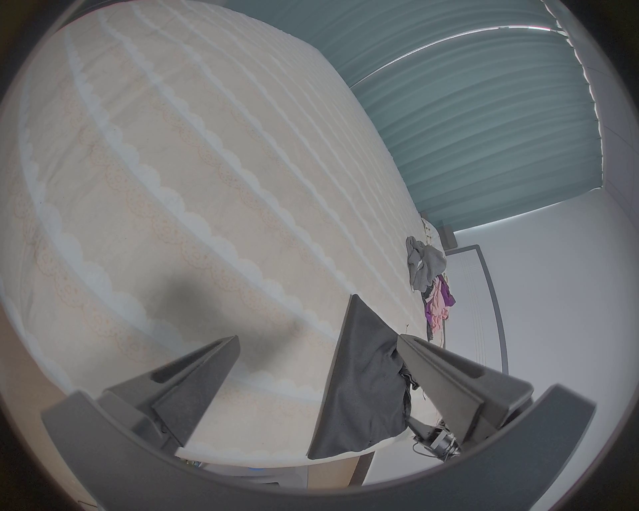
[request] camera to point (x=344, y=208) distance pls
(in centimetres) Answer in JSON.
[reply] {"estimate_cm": 29.6}
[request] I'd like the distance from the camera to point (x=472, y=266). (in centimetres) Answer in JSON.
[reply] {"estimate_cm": 117.1}
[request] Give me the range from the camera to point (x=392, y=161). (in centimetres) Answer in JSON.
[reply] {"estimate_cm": 98.6}
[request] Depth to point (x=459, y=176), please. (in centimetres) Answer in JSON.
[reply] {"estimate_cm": 117.3}
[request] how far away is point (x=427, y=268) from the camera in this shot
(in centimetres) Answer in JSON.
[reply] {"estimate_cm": 53.7}
